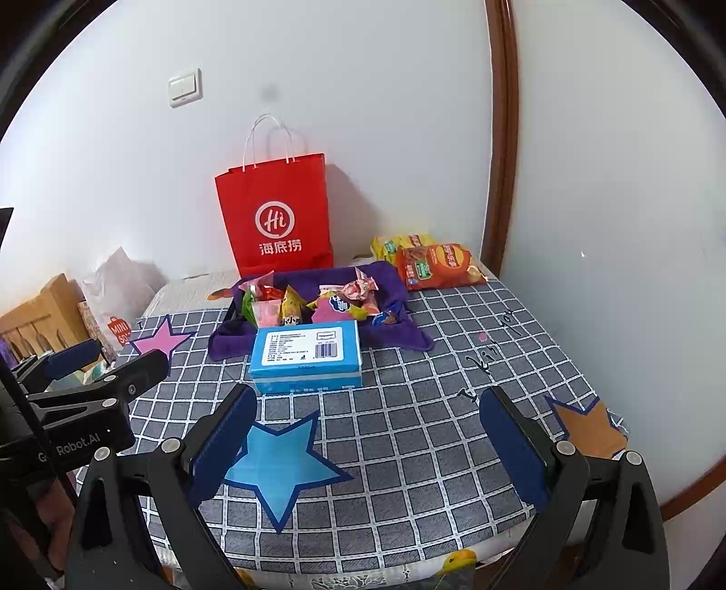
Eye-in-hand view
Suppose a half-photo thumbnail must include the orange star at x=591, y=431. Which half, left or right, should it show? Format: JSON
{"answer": "right"}

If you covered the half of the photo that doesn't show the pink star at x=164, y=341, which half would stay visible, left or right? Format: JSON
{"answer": "left"}

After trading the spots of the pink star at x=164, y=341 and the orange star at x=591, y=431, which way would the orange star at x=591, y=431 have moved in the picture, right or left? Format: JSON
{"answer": "left"}

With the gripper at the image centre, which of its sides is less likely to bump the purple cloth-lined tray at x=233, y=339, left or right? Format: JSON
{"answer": "right"}

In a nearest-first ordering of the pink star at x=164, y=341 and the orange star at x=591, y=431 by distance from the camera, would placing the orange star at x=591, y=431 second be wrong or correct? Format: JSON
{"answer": "wrong"}

